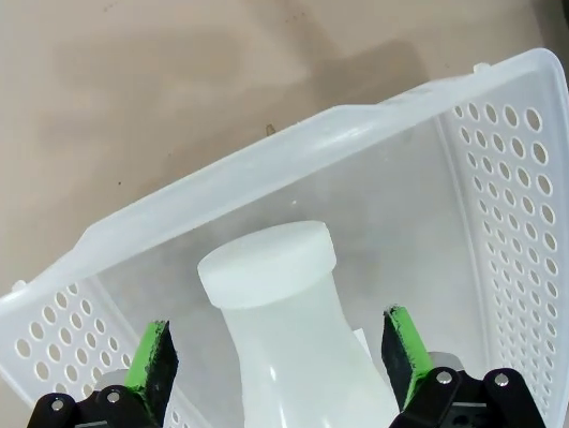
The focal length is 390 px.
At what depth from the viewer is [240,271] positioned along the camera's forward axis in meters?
0.133

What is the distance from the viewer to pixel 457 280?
0.645ft

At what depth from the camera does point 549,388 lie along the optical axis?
155mm

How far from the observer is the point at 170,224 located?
0.091 meters

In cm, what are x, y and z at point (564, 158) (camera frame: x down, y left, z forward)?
(-1.8, -8.9, 9.9)

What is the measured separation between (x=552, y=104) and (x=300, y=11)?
0.342ft

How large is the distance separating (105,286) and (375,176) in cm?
14.0

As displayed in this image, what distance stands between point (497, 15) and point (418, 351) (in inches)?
6.24

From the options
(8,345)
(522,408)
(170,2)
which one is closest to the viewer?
(522,408)

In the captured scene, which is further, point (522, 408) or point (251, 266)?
point (251, 266)

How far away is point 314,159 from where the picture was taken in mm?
91

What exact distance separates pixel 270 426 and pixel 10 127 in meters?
0.178

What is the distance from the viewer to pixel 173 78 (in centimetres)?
15.1

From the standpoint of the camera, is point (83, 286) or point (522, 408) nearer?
point (522, 408)

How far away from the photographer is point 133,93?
15.1 centimetres

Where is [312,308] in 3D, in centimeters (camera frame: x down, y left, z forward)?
(3.4, -1.0, 13.6)

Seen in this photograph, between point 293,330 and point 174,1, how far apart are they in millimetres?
139

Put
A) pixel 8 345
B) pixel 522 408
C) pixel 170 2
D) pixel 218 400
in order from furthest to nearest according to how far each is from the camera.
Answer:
pixel 218 400 → pixel 170 2 → pixel 8 345 → pixel 522 408

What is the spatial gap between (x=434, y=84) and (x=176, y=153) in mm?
116

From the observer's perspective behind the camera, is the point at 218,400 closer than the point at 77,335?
No

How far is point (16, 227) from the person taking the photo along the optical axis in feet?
0.538

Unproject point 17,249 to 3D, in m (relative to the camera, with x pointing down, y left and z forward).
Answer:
(0.018, 0.138, 0.168)

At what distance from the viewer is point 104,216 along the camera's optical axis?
167 mm
